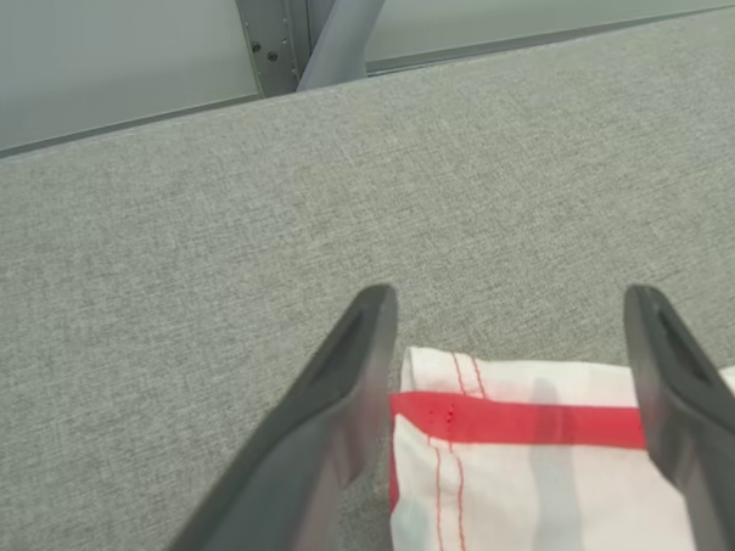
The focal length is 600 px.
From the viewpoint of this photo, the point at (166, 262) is seven inches away.
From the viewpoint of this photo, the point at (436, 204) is seven inches away.
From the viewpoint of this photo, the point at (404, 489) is five inches away.
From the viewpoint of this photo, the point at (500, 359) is six inches away.
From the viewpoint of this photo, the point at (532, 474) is six inches away.
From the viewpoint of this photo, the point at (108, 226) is seven inches away.
